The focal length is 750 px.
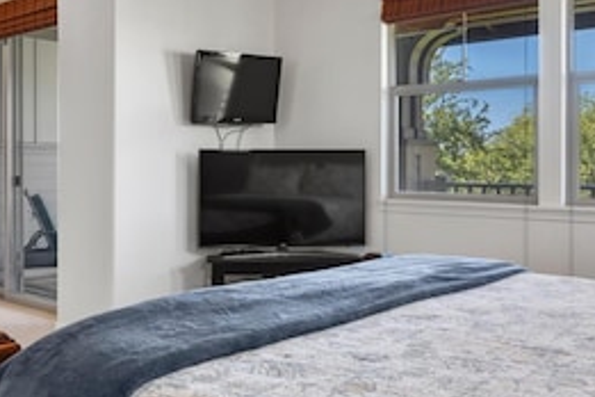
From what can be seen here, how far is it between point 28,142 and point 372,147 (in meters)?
2.98

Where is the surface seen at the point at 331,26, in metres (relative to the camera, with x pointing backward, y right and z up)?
(-4.92, 0.23, 1.16)

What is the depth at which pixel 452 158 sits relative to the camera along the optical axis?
4574 mm

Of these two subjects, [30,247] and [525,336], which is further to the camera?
[30,247]

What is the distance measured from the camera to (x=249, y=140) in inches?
202

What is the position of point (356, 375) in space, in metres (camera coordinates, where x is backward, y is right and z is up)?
(-1.53, 0.12, -0.35)

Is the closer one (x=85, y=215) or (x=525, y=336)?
(x=525, y=336)

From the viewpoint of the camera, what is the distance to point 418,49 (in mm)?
4696

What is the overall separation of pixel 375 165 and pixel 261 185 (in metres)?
0.73

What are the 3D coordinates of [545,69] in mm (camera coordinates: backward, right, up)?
(-4037, 1336, 704)

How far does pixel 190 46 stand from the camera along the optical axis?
4.66 m

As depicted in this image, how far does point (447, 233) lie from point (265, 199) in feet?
3.71

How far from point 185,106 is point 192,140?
0.23 metres

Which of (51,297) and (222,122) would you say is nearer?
(222,122)

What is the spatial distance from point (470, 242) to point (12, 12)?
3.80 m

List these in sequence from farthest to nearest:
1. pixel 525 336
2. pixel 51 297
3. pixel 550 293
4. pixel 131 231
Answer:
pixel 51 297 > pixel 131 231 > pixel 550 293 > pixel 525 336

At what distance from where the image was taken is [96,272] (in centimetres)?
439

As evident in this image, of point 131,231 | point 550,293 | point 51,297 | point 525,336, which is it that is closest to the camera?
point 525,336

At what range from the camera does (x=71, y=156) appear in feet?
14.8

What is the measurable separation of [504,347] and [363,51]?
10.7ft

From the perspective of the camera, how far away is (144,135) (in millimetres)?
4417

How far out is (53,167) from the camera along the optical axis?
19.6ft

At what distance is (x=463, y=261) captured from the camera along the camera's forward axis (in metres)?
2.90
